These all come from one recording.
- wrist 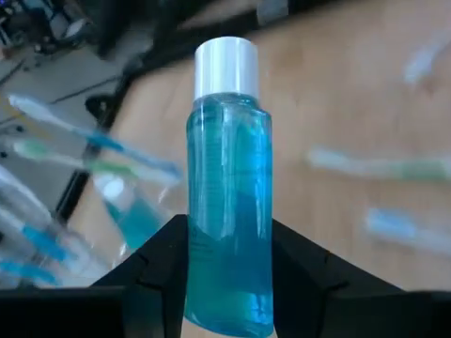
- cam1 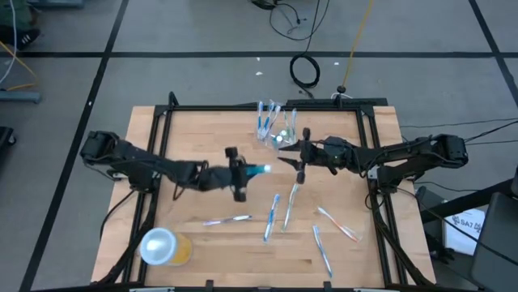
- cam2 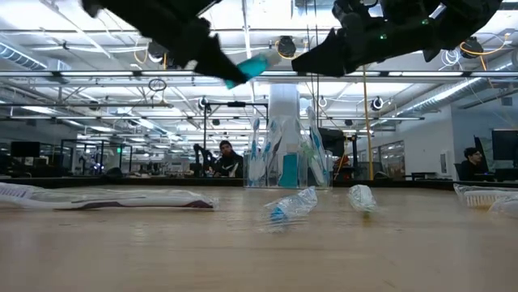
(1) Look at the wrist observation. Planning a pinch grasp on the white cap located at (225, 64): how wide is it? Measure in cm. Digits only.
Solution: 2.0
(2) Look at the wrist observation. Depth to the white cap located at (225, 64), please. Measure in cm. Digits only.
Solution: 9.3
